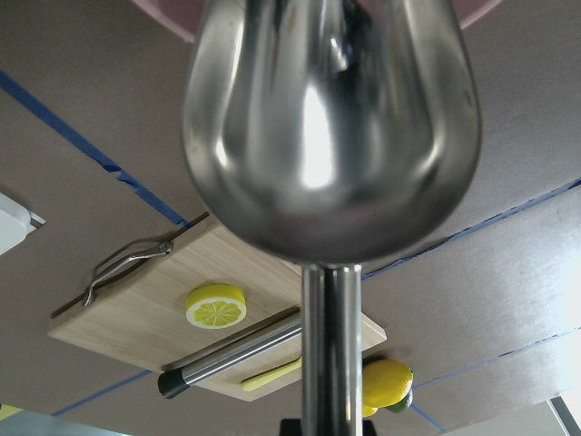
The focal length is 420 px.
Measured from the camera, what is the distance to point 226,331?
0.477m

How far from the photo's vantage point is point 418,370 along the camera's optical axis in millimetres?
707

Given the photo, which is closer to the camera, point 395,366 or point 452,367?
point 395,366

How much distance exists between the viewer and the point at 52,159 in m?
0.298

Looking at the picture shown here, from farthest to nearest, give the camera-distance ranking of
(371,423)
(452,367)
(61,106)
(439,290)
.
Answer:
(452,367), (439,290), (61,106), (371,423)

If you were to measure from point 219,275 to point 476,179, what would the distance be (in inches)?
10.10

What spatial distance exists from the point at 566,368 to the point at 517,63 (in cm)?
77.6

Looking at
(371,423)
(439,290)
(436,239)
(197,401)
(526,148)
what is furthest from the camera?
(197,401)

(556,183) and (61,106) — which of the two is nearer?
(61,106)

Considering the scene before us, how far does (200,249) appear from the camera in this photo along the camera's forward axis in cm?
36.9

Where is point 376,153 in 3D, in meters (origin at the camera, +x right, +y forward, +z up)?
(0.018, 0.090, 0.013)

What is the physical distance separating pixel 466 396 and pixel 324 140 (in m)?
0.921

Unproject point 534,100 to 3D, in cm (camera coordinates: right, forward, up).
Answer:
(19.2, 33.1, 9.2)

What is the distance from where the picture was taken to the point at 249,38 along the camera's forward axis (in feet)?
0.290

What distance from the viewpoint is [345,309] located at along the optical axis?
0.107 metres

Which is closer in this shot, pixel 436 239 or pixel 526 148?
pixel 526 148

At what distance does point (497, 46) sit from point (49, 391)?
62.8cm

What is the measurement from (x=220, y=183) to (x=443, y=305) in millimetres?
517

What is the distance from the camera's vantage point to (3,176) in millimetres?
301

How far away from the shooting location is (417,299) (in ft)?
1.740

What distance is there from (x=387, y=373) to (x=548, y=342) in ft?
1.036

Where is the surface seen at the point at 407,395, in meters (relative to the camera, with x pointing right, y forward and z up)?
(0.180, 0.653, -0.279)

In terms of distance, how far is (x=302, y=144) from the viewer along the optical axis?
0.294 ft
